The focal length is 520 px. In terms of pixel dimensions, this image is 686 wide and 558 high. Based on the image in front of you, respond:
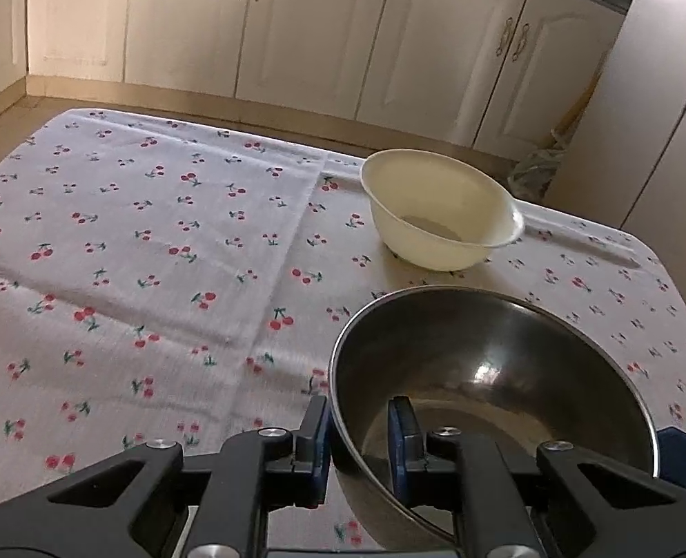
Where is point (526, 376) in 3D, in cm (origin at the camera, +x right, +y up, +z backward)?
(6.3, -3.3, -16.9)

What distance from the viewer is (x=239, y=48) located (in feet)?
4.275

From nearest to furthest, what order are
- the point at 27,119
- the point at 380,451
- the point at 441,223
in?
the point at 380,451
the point at 441,223
the point at 27,119

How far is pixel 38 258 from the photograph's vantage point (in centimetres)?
24.7

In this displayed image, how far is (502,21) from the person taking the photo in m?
1.194

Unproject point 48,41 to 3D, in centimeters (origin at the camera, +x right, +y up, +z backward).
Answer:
(-91.6, 73.8, -128.8)

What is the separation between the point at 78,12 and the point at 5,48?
0.811 feet

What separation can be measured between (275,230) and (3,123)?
4.719 feet

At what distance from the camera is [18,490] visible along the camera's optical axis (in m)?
0.155

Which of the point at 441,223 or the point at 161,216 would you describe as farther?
the point at 441,223

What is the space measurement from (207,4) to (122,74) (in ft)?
1.146

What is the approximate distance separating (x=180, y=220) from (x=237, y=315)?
0.273 feet

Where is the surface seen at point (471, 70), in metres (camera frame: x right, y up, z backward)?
(0.340, 0.567, -1.288)

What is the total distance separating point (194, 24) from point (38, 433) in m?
1.358

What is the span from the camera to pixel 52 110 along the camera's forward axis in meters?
1.354

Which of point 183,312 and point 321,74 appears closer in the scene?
point 183,312

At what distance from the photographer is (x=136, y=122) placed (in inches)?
14.86

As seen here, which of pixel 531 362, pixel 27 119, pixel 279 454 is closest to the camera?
pixel 279 454

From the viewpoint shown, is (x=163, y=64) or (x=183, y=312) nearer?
(x=183, y=312)

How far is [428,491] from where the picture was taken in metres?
0.096

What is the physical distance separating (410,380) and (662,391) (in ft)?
0.681

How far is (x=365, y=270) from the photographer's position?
0.298 meters

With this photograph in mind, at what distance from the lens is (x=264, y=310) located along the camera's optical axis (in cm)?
25.7
